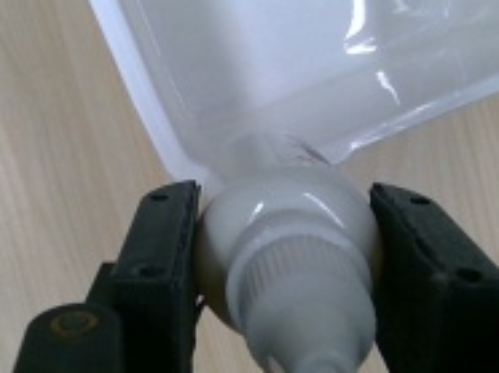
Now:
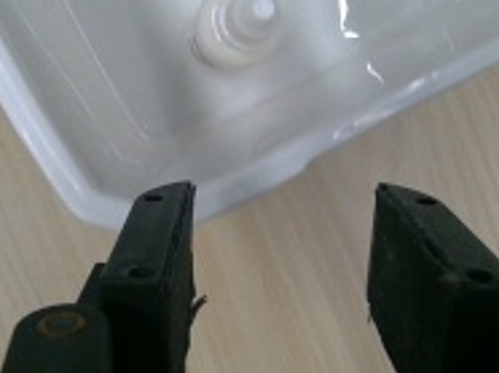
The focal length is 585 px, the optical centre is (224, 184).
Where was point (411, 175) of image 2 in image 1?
[409, 174]
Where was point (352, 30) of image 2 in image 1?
[373, 39]
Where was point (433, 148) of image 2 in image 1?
[432, 150]
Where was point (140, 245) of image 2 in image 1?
on the gripper
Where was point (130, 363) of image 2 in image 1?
on the gripper
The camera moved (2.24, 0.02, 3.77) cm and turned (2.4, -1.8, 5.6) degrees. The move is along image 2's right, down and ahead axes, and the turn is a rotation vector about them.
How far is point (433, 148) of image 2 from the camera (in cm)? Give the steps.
Same point in image 1: (432, 150)
Lens distortion: small
With the camera's turn undone = (432, 150) rotated by (-2.4, 1.8, -5.6) degrees = (449, 153)
Parallax in x = 449 - 433 = 16 px
Pixels from centre = 449 - 224 = 225 px
Depth = (focal length × move right - pixels from centre × move ahead) / parallax = (585 × 2.24 - 225 × 3.77) / 16 = (1310.4 - 848.25) / 16 = 462.15 / 16 = 28.9 cm
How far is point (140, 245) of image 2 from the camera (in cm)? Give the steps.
Same point in image 1: it moves with the camera, so can't triangulate
Depth ≈ 8.6 cm
